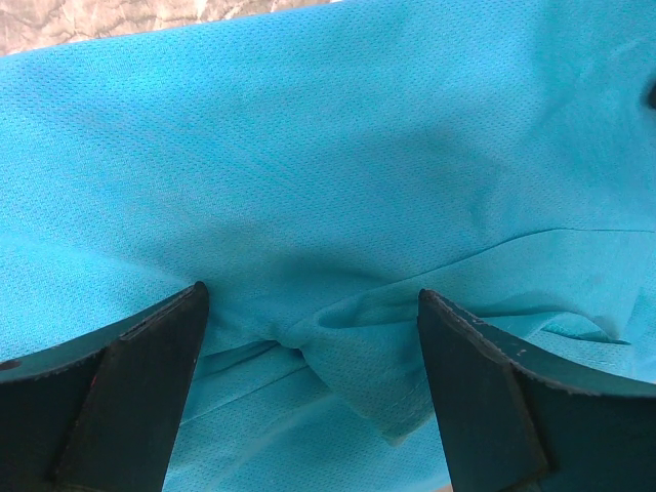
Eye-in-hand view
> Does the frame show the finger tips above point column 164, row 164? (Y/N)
N.
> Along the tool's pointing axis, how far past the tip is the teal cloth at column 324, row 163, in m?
0.040 m forward.
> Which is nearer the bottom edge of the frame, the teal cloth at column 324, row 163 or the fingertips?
The fingertips.
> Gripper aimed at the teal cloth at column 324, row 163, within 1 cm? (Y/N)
N
